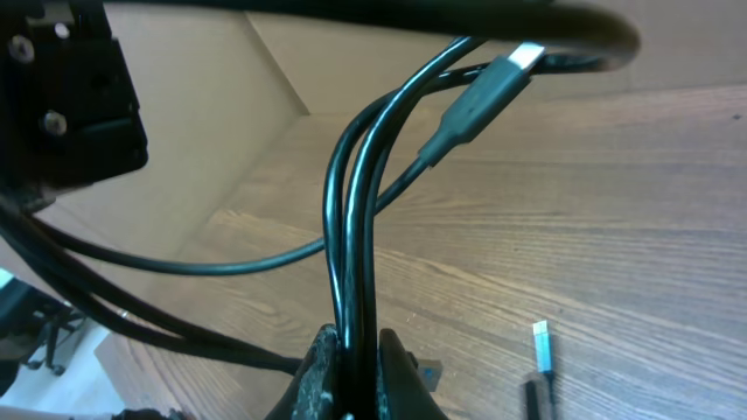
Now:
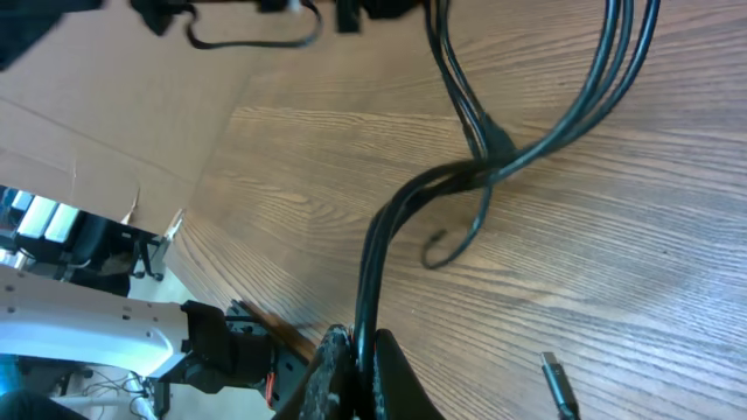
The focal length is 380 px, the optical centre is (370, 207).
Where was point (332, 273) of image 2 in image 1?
hidden
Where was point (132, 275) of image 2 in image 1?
[24, 365]
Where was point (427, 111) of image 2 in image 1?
[402, 250]
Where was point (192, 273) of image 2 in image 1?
[127, 372]
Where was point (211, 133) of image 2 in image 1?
[188, 228]
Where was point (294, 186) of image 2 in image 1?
[264, 295]
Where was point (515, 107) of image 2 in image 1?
[477, 262]
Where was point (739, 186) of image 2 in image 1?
[649, 359]
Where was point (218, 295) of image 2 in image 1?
[153, 402]
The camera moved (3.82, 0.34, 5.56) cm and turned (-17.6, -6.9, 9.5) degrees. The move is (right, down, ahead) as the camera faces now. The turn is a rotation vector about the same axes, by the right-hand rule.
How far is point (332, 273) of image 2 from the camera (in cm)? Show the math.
In image 1: hidden, so can't triangulate
Depth ≈ 53.3 cm
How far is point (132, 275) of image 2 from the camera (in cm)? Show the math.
In image 1: (24, 365)
Lens distortion: small
With the camera's turn undone = (24, 365) rotated by (17.6, 6.9, -9.5) degrees = (140, 274)
Shift in x = 140 − 132 = 8 px, too small to triangulate
Depth ≈ 302.9 cm
